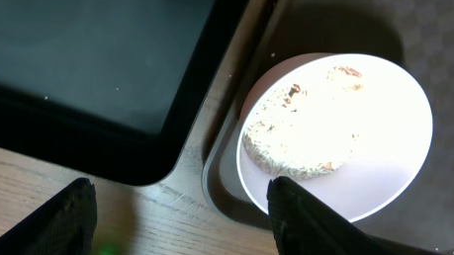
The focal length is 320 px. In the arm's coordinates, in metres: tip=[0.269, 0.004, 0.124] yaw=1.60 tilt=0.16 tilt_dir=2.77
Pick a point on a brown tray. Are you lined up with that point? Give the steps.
Brown tray: at (428, 232)
Going straight down, the gripper lands at: (166, 70)
Gap right in the picture ≈ 0.234 m
Gap up in the picture ≈ -0.153 m
Picture right, in the arm's axes = (cos(yaw), sin(yaw)) = (cos(1.60), sin(1.60)) = (-0.029, 1.000)
Picture up, in the arm's axes = (-sin(yaw), cos(yaw)) = (-1.000, -0.029)
Move = gap right * picture right + gap up * picture up = 0.234 * (-0.029, 1.000) + (-0.153) * (-1.000, -0.029) = (0.146, 0.238) m
Target = tip + move = (0.269, 0.004) + (0.146, 0.238) = (0.415, 0.242) m
Length of the move = sqrt(0.146^2 + 0.238^2) = 0.279 m
Lined up (within 0.02 m)? 0.279 >= 0.02, so no
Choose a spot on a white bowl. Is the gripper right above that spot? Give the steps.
White bowl: at (358, 189)
Going straight down, the gripper lands at: (166, 70)
Gap right in the picture ≈ 0.136 m
Gap up in the picture ≈ -0.081 m
Picture right, in the arm's axes = (cos(yaw), sin(yaw)) = (cos(1.60), sin(1.60)) = (-0.029, 1.000)
Picture up, in the arm's axes = (-sin(yaw), cos(yaw)) = (-1.000, -0.029)
Move = gap right * picture right + gap up * picture up = 0.136 * (-0.029, 1.000) + (-0.081) * (-1.000, -0.029) = (0.077, 0.138) m
Target = tip + move = (0.269, 0.004) + (0.077, 0.138) = (0.346, 0.142) m
Length of the move = sqrt(0.077^2 + 0.138^2) = 0.158 m
Lined up (within 0.02 m)? 0.158 >= 0.02, so no
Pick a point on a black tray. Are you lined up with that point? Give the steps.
Black tray: at (54, 64)
Going straight down, the gripper lands at: (166, 70)
Gap right in the picture ≈ -0.076 m
Gap up in the picture ≈ 0.004 m
Picture right, in the arm's axes = (cos(yaw), sin(yaw)) = (cos(1.60), sin(1.60)) = (-0.029, 1.000)
Picture up, in the arm's axes = (-sin(yaw), cos(yaw)) = (-1.000, -0.029)
Move = gap right * picture right + gap up * picture up = -0.076 * (-0.029, 1.000) + 0.004 * (-1.000, -0.029) = (-0.002, -0.076) m
Target = tip + move = (0.269, 0.004) + (-0.002, -0.076) = (0.267, -0.072) m
Length of the move = sqrt((-0.002)^2 + (-0.076)^2) = 0.076 m
Lined up (within 0.02 m)? 0.076 >= 0.02, so no
